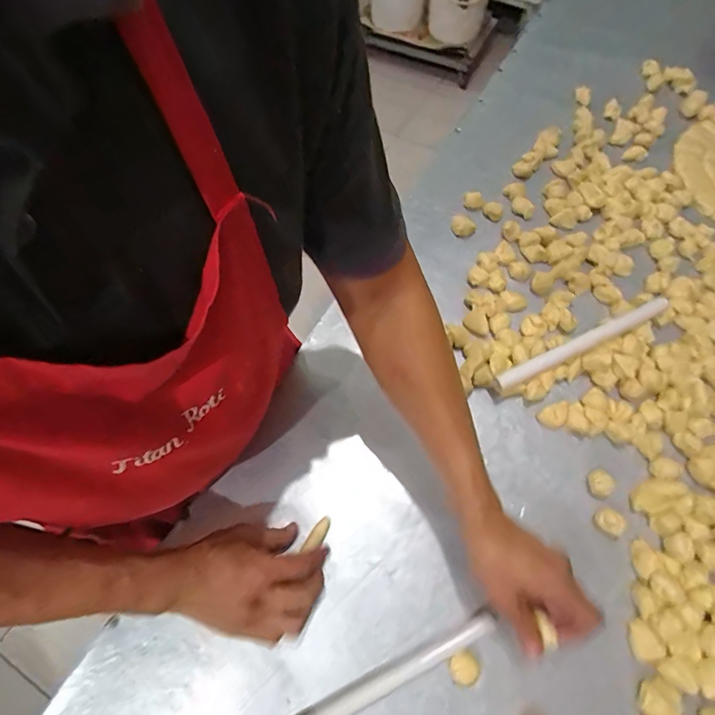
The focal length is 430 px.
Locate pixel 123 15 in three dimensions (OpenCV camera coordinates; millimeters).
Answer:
(-86, -126, 159)

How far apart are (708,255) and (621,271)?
14.7 centimetres

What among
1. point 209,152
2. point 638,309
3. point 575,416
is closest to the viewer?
point 209,152

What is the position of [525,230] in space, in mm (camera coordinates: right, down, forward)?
(269, -203, 691)

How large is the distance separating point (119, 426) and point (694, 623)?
0.587 meters

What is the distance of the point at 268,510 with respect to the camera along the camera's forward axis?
52.4 cm

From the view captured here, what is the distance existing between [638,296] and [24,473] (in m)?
0.742

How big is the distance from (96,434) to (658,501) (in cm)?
60.1

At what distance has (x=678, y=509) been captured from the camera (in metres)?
0.516

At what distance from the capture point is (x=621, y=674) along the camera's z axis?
17.56 inches

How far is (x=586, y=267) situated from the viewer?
67.4cm

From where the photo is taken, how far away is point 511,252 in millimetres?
676

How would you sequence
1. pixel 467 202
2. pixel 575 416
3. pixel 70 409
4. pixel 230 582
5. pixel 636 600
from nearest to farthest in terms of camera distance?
pixel 70 409, pixel 230 582, pixel 636 600, pixel 575 416, pixel 467 202

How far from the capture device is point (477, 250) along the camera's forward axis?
0.687 metres

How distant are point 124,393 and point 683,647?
58.7cm

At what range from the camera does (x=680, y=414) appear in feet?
1.840

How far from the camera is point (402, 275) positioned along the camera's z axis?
1.285ft

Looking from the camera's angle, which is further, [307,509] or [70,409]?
[307,509]

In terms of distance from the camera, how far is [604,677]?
44.8cm

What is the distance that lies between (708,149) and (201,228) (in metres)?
0.953

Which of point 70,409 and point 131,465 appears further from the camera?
point 131,465

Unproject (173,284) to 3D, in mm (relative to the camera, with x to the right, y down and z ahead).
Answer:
(-100, -40, 235)

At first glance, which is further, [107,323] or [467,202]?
[467,202]
